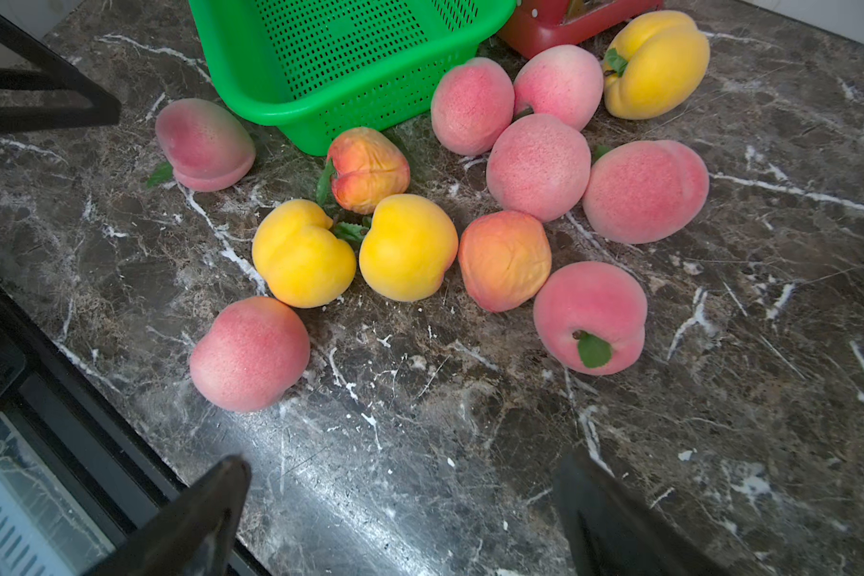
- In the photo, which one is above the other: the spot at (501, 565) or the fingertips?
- In the photo, the fingertips are above the spot at (501, 565).
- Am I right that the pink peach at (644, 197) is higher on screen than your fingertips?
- Yes.
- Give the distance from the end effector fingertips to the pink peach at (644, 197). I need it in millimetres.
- Something like 253 mm.
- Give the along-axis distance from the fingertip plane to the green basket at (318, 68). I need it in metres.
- That'd be 0.376 m.
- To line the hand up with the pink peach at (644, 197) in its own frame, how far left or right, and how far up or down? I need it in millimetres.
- You'd move 176 mm to the right and 36 mm up.
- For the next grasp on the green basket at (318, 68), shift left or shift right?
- From what I can see, left.
